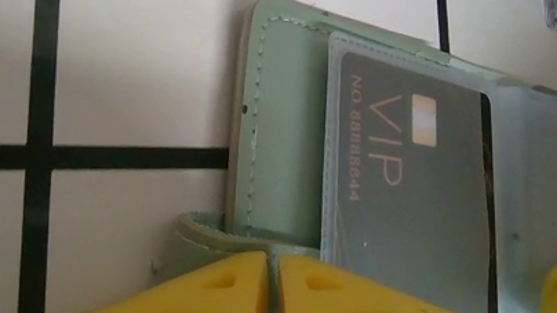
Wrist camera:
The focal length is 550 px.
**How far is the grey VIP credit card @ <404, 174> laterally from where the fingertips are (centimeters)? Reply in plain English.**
The left-right offset of the grey VIP credit card @ <404, 174> with respect to the end effector is 2.8cm to the right.

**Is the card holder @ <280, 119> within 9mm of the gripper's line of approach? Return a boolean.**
False

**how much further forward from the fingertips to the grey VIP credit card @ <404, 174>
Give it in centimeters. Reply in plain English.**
Measured along the approach axis, the fingertips are short of the grey VIP credit card @ <404, 174> by 2.6cm.

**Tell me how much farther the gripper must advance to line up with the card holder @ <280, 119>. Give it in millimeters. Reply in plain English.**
The approach-axis offset between the TCP and the card holder @ <280, 119> is 21mm.

